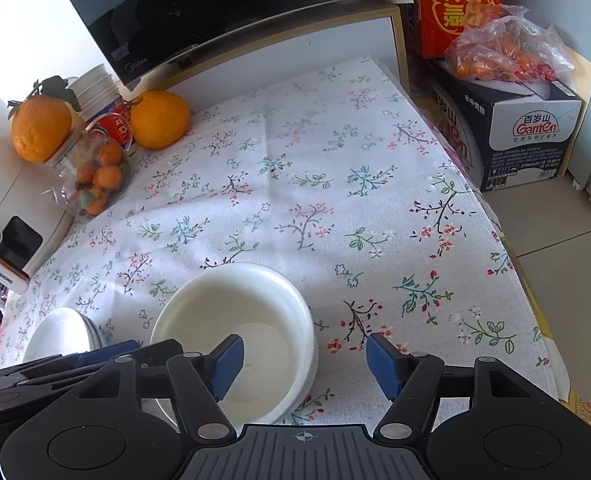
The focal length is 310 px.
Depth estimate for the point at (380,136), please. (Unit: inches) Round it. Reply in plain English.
It's 13 inches away.
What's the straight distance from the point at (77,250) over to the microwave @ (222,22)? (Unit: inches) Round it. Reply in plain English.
About 15 inches apart.
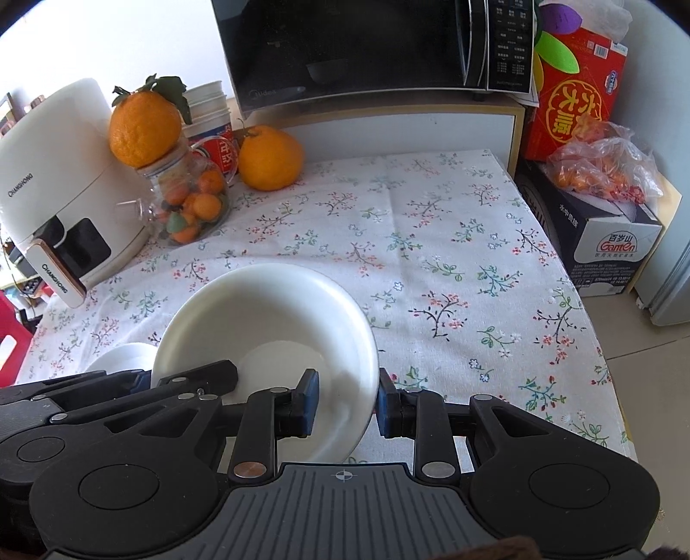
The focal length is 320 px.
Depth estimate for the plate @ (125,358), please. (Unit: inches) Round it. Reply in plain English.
It's 10 inches away.
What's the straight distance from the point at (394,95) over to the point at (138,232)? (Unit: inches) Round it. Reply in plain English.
About 18 inches apart.
